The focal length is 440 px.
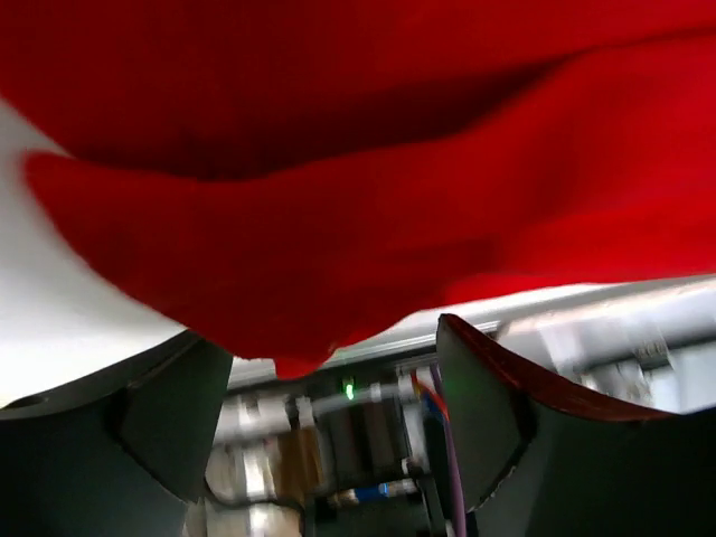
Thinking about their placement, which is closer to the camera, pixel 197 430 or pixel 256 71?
pixel 256 71

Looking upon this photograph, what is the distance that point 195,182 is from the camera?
69 millimetres

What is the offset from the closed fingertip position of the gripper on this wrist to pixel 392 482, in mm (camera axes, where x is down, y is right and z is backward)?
(112, 31, -118)

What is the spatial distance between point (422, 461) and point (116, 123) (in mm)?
273

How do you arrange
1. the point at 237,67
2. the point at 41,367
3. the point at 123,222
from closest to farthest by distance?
the point at 237,67 → the point at 123,222 → the point at 41,367

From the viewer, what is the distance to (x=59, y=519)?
0.216 ft

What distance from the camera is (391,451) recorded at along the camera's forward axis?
0.273 m

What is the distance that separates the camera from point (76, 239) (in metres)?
0.076

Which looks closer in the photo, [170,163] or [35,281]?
[170,163]

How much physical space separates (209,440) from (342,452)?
16.6cm

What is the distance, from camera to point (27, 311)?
0.107 m

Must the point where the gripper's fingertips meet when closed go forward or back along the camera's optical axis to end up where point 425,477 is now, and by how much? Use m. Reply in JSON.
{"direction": "forward", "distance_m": 0.117}

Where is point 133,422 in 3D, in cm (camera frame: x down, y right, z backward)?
(2.8, -4.1, -8.2)

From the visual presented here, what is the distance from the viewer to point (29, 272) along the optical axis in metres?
0.089

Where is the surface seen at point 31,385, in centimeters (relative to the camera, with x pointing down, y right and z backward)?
(4.7, -13.2, -18.0)

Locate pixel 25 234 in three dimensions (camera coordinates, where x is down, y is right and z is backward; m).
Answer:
(-0.007, -0.057, -0.077)

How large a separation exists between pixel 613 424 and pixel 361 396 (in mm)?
240

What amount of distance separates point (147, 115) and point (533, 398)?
2.91 inches

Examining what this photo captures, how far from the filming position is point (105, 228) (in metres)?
0.075

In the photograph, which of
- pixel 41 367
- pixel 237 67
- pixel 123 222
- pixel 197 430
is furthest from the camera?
pixel 41 367

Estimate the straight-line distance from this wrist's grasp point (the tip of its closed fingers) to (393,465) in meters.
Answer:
0.163

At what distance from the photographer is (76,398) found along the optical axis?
2.93 inches

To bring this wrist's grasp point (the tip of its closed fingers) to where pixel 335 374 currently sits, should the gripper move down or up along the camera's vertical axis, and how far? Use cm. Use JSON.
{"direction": "down", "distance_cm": 4.8}

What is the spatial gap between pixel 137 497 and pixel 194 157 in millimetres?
65

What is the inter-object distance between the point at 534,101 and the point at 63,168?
6.9 cm

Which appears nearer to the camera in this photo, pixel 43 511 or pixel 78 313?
pixel 43 511

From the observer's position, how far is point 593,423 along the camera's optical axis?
0.173ft
